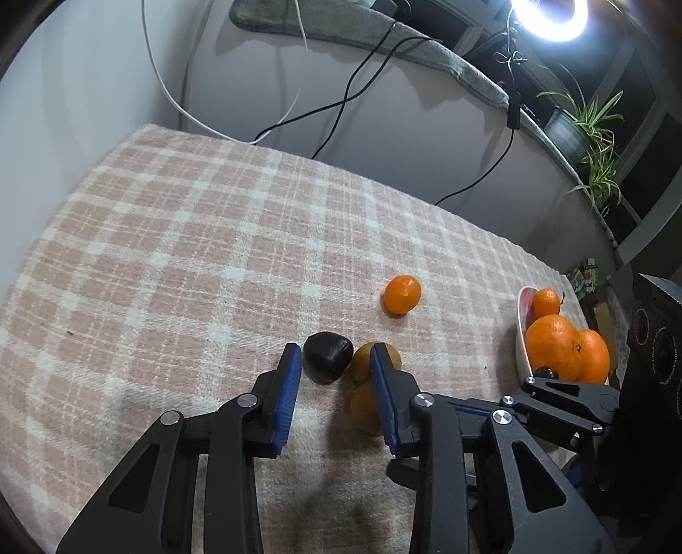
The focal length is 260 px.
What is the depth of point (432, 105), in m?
0.32
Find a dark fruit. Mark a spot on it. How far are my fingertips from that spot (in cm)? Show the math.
Where the fingertips would meet: pixel (335, 351), depth ≈ 13.1 cm
Dark fruit: pixel (327, 353), depth ≈ 12.5 cm
Forward = object depth - fingertip depth = 12.5 - 13.1 = -0.6 cm
Right of the fingertips ≈ -0.4 cm
Down from the fingertips ≈ -0.1 cm
Total distance = √(forward² + right² + down²) = √((-0.6)² + (-0.4)² + (-0.1)²) = 0.7 cm
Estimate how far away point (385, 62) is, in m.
0.24
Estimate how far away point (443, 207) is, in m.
0.49
